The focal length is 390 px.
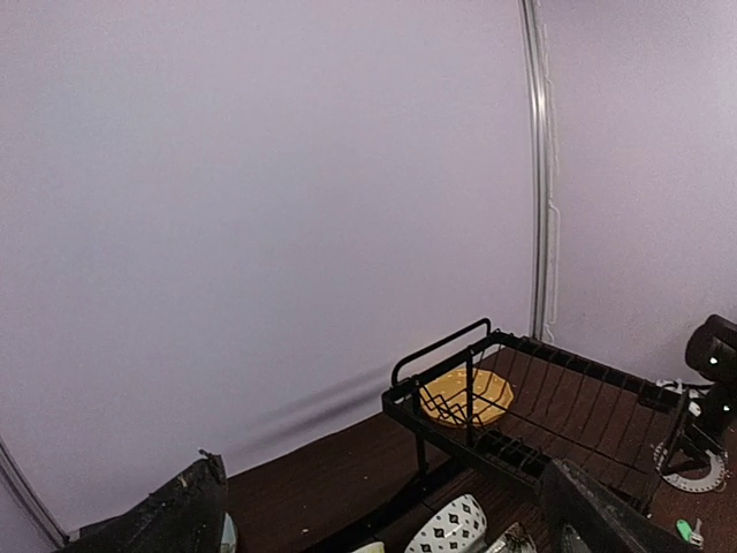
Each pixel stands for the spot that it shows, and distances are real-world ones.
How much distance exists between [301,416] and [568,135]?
0.849 metres

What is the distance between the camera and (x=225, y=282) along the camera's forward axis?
530mm

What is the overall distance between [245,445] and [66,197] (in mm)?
476

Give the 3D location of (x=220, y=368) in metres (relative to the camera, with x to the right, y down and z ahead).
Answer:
(-0.242, 0.122, 0.549)

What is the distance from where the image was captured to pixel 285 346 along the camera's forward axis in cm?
60.6

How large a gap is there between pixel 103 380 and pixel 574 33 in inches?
44.98

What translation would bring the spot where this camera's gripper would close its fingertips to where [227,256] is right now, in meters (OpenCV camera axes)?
(-0.218, -0.097, 0.430)

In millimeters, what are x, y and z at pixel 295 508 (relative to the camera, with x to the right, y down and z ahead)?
(-128, 335, 515)

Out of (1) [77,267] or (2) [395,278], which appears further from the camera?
(2) [395,278]

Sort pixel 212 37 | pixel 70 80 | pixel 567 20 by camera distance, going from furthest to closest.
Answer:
pixel 567 20 > pixel 212 37 > pixel 70 80

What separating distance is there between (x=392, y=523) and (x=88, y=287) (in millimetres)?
514

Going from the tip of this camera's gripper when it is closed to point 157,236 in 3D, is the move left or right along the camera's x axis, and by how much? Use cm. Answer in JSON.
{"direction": "left", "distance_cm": 30.0}

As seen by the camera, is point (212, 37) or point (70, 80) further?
point (212, 37)

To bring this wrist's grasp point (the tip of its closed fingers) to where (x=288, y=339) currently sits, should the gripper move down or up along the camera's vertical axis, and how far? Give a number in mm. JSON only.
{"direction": "down", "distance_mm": 30}

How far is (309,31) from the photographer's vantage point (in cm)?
50.6

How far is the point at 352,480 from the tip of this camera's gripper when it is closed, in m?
0.545

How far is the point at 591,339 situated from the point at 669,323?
0.735 ft

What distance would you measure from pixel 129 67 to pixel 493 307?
33.84 inches

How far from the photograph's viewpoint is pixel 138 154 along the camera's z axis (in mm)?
420

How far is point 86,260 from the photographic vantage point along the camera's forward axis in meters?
0.408

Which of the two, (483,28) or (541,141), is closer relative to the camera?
(483,28)

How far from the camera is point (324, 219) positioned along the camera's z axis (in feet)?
1.964

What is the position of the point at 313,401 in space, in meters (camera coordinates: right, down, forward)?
(-0.116, 0.201, 0.658)

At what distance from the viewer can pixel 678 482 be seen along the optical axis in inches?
17.20

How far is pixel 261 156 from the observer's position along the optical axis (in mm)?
520

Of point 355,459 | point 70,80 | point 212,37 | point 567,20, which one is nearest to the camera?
point 70,80

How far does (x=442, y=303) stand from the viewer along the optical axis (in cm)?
79.0
